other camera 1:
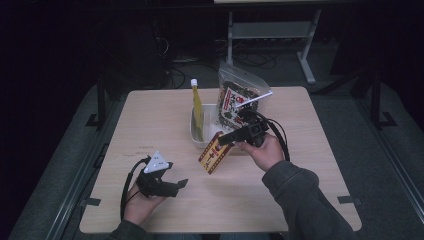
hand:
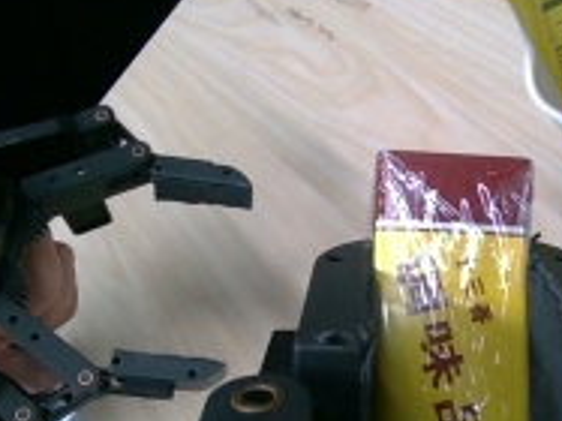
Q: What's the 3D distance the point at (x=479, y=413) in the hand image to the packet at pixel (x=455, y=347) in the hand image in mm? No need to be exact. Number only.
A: 10
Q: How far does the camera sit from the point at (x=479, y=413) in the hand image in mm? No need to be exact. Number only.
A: 86
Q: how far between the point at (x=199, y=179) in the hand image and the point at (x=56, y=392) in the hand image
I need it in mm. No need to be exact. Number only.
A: 96
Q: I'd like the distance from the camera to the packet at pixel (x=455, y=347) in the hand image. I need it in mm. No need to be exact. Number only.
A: 89
